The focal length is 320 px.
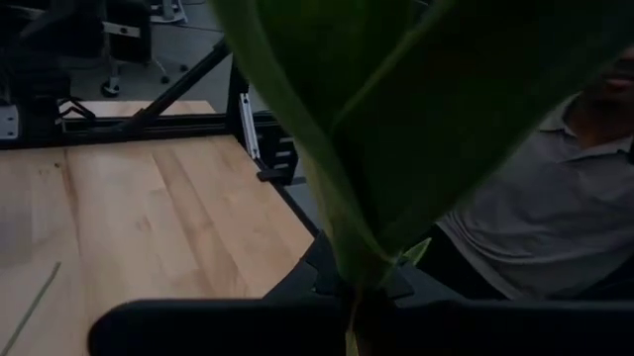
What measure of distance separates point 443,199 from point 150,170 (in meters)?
0.64

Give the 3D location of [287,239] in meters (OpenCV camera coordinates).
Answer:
(-0.054, 0.102, 0.553)

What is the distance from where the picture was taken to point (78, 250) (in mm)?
430

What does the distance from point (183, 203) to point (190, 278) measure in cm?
15.9

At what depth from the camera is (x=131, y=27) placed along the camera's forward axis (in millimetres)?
324

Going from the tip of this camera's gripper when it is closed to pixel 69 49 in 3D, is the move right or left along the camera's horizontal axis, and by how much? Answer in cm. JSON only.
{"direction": "left", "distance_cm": 23.8}

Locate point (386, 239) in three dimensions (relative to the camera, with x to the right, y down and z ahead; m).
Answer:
(0.014, 0.013, 0.068)

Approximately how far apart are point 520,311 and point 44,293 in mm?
501

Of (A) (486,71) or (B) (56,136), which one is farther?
(B) (56,136)

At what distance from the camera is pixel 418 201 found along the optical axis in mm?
63

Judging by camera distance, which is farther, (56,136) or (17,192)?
(56,136)

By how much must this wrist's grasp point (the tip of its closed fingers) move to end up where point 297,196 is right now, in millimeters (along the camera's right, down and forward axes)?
(-54, 13, 552)

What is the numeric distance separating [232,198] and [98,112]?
0.37 m

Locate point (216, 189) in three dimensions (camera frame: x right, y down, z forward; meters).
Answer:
(-0.194, 0.016, 0.608)

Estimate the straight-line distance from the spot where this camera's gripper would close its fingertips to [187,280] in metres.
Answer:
0.40

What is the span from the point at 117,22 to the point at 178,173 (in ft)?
1.10

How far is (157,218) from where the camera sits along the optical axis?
1.683 ft

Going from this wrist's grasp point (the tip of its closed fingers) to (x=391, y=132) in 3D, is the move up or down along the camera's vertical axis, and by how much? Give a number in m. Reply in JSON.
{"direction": "up", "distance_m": 0.028}

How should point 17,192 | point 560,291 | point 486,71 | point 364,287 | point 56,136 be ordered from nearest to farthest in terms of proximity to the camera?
1. point 486,71
2. point 364,287
3. point 17,192
4. point 56,136
5. point 560,291

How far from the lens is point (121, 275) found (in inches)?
16.48

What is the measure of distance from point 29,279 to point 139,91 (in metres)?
2.43

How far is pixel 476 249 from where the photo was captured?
30.76 inches

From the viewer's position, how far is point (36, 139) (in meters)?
0.56

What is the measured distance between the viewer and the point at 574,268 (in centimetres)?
66.1

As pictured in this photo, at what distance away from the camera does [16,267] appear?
0.39m

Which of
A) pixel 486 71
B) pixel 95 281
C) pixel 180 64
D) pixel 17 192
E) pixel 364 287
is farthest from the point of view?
pixel 180 64

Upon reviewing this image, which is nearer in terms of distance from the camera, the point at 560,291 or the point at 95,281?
the point at 95,281
